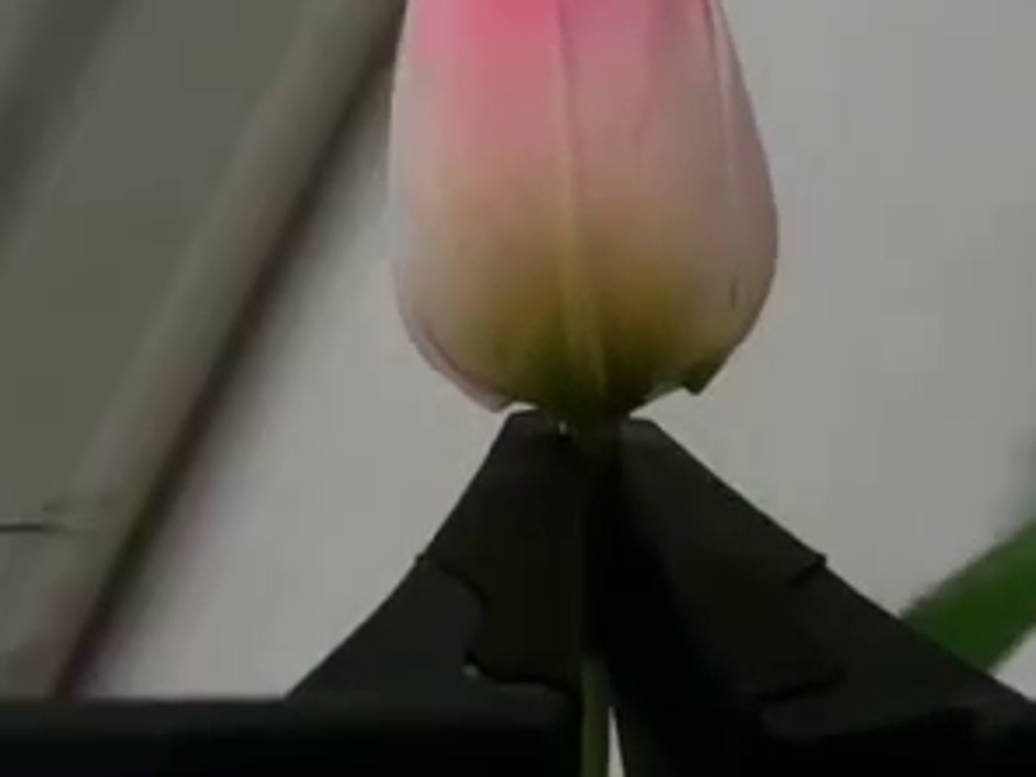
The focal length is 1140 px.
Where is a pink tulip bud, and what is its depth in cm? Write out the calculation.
Position in the image: (579, 131)
Edge pixels: (390, 141), (749, 115)
Size in the image = √((749 - 390)² + (141 - 115)²) = 360 px
True size ≈ 3.3 cm
Depth = focal length · true size / size in the image = 1140 · 3.3 / 360 = 10.4 cm
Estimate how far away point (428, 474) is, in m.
0.440
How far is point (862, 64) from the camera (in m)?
0.427
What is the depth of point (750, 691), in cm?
6.1
